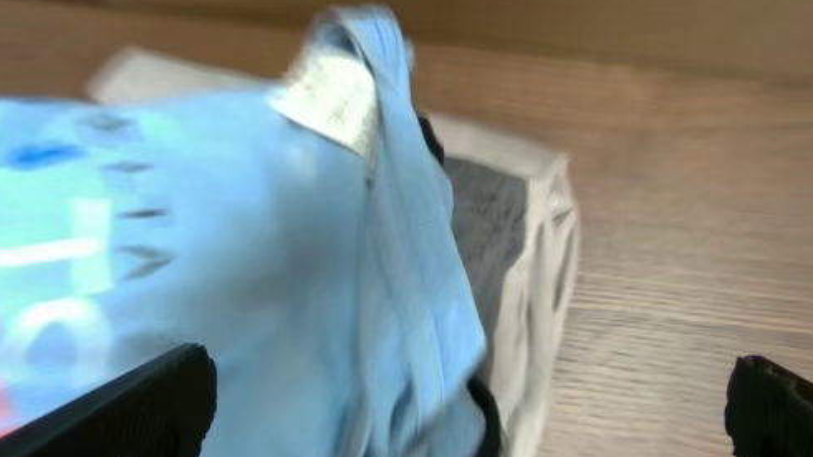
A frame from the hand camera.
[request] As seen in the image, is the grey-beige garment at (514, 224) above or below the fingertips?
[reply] Above
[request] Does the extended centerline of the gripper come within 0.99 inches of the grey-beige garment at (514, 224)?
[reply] Nope
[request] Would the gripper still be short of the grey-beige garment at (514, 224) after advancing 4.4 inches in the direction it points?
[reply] Yep
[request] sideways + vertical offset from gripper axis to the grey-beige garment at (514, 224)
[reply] 0.8 inches to the right / 2.4 inches down
